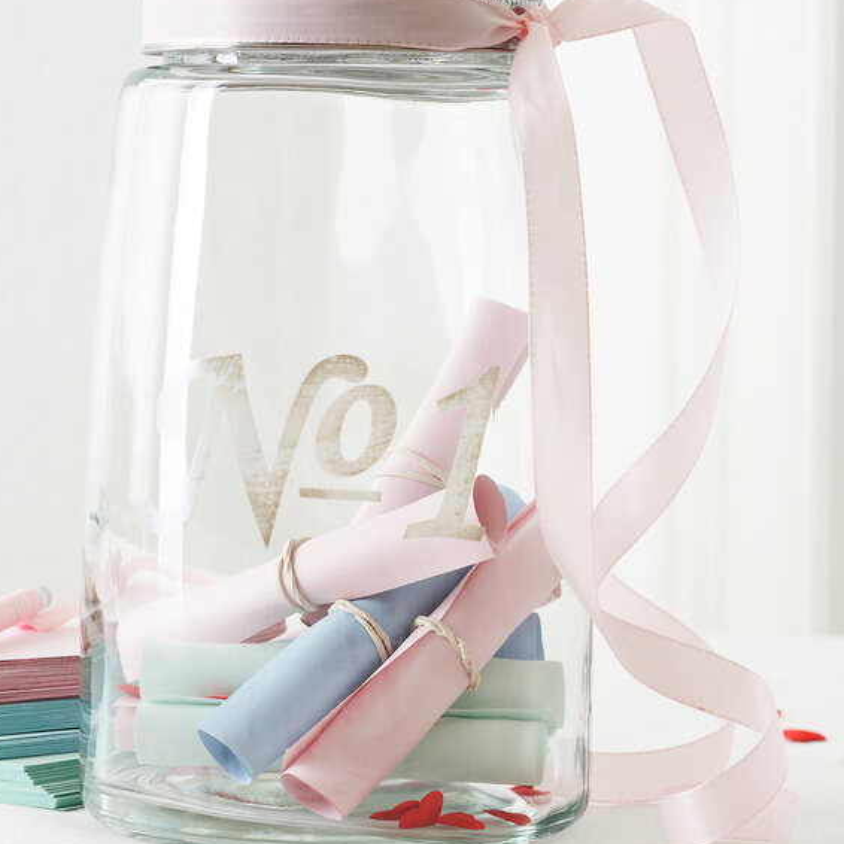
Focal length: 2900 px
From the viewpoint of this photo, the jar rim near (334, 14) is sixty-five centimetres away.
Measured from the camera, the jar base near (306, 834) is sixty-seven centimetres away.
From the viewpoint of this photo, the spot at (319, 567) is sixty-eight centimetres away.
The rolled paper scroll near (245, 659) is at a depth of sixty-seven centimetres.
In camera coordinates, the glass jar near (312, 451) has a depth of sixty-seven centimetres.
